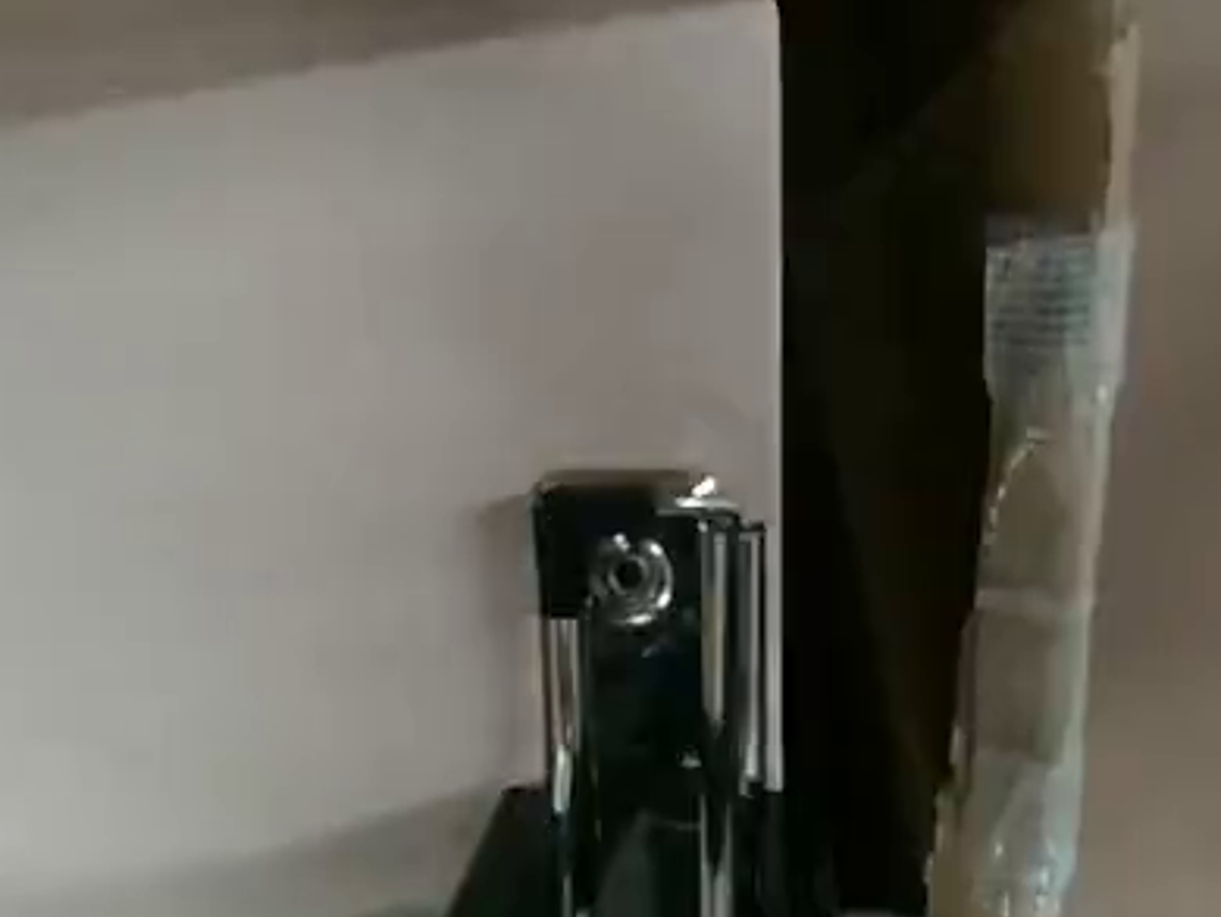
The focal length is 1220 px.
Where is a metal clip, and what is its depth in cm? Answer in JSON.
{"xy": [652, 568], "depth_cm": 14.1}
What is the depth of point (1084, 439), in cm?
15.2
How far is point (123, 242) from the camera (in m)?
0.154
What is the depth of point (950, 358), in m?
0.167
